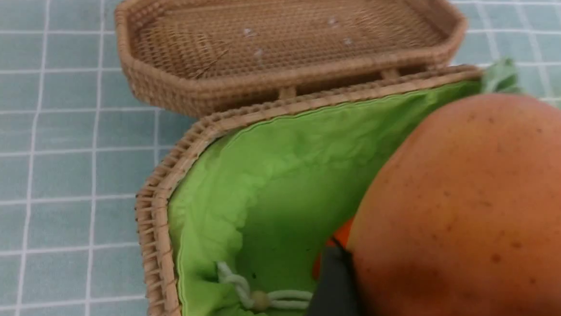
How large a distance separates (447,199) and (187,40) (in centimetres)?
31.8

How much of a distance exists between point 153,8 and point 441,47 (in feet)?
0.785

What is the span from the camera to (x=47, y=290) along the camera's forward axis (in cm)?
32.8

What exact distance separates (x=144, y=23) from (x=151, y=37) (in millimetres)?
17

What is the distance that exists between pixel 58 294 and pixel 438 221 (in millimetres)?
324

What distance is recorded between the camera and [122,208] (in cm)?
35.6

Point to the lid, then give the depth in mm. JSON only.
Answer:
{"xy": [289, 43], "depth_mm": 371}

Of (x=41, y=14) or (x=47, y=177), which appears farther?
(x=41, y=14)

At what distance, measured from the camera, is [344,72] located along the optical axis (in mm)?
318

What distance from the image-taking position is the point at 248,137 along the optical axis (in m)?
0.282

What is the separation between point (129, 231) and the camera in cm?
35.0

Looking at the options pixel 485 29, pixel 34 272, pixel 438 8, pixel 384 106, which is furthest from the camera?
pixel 485 29

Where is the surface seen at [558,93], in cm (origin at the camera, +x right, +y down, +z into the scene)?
(28.4, -6.5, 44.2)

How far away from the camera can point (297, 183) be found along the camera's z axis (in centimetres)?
35.6

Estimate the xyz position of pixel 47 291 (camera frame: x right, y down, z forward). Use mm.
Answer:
(-173, 99, 327)

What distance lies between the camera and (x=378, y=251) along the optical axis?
0.095 metres

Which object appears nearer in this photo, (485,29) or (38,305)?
(38,305)

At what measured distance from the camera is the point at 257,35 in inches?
14.78
